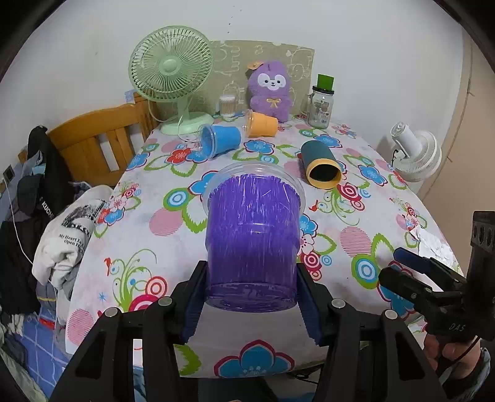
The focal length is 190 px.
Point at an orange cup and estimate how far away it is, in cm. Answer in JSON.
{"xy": [261, 123], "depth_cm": 43.5}
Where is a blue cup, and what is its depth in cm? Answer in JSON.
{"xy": [221, 140], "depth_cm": 36.7}
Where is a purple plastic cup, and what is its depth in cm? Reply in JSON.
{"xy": [252, 238], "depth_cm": 9.5}
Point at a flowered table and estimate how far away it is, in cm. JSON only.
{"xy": [173, 235], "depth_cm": 25.7}
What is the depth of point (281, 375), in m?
0.148
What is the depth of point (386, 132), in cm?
71.4
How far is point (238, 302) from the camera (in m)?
0.098
